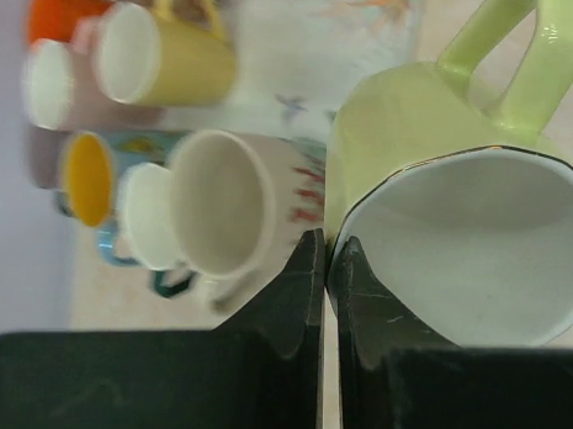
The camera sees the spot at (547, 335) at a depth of 14 cm.
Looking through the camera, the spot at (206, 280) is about 33 cm away.
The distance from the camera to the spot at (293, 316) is 9 cm.
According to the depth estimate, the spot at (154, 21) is 38 cm from the camera.
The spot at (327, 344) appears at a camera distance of 10 cm.
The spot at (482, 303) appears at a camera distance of 16 cm.
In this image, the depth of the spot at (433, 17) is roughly 34 cm.
